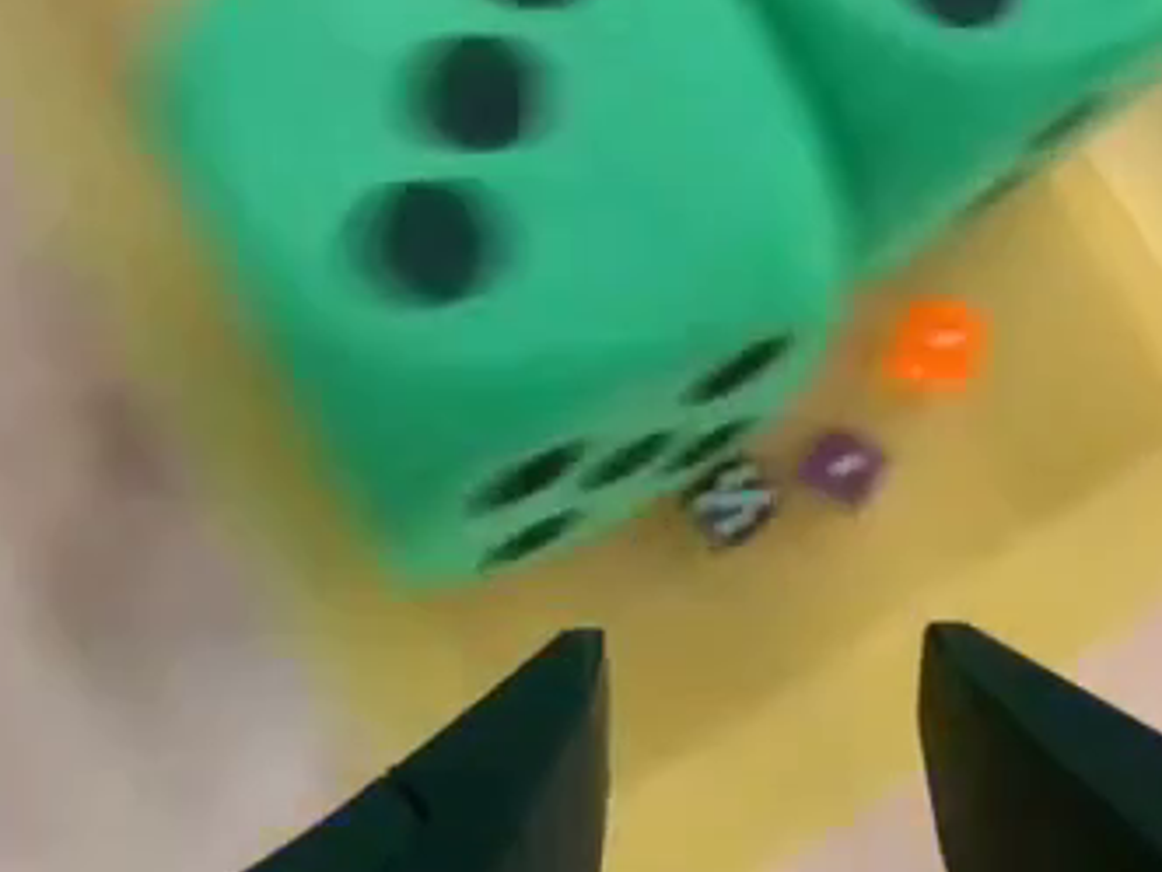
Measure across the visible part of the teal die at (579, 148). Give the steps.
Actual size ≈ 7.5 cm
Edges: (250, 324), (773, 46)
Size in the image = √((773 − 250)² + (324 − 46)²) = 592 px
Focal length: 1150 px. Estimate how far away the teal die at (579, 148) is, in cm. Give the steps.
Distance from the camera = focal length × actual size / size in the image = 1150 × 7.5 / 592 = 14.6 cm
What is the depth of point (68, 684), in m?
0.215
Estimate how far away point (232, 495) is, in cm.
22.0
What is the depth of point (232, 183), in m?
0.135
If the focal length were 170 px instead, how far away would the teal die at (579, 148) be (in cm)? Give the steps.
Distance from the camera = focal length × actual size / size in the image = 170 × 7.5 / 592 = 2.2 cm
